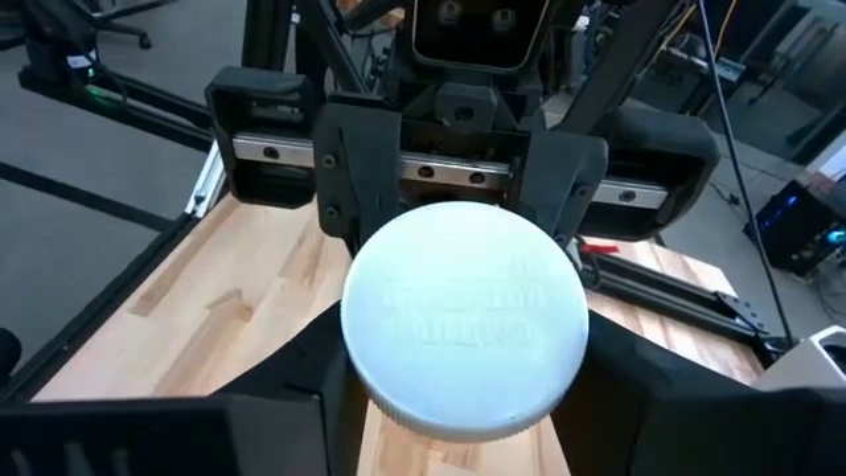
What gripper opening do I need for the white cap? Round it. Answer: approximately 4 centimeters
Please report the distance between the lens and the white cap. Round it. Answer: approximately 7 centimeters
